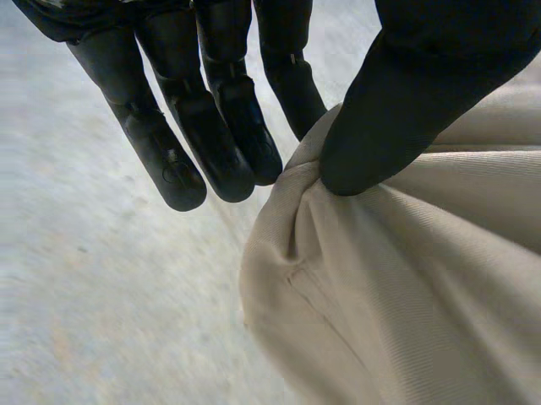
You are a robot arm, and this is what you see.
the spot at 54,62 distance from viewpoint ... 78.7 cm.
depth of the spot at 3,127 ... 69.6 cm.
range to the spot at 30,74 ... 76.3 cm.
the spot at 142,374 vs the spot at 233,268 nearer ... The spot at 142,374.
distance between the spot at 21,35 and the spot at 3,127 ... 29.0 cm.
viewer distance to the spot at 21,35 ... 81.6 cm.
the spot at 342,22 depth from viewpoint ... 102.0 cm.
